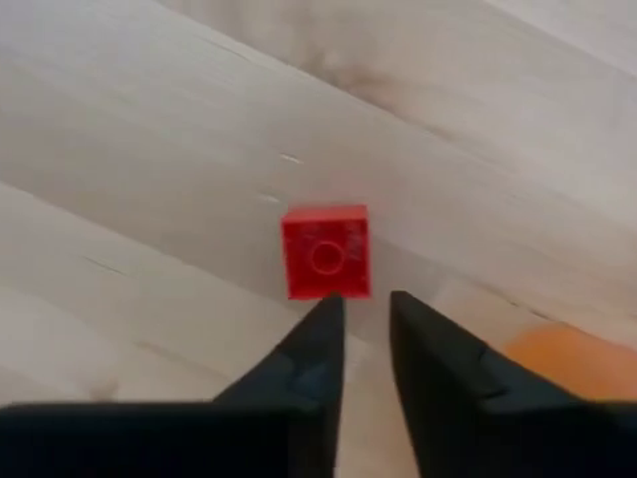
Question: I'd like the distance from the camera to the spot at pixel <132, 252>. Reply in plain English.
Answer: It's 19.3 centimeters away.

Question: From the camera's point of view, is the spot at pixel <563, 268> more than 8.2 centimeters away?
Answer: Yes

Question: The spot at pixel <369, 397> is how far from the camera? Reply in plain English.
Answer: The spot at pixel <369, 397> sits about 20.5 centimeters away.

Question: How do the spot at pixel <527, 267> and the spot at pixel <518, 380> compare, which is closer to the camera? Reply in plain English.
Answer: Pretty sure it's the spot at pixel <518, 380>.

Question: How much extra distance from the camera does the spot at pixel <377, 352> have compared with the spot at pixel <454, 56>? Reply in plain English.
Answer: Close to 4.2 centimeters.

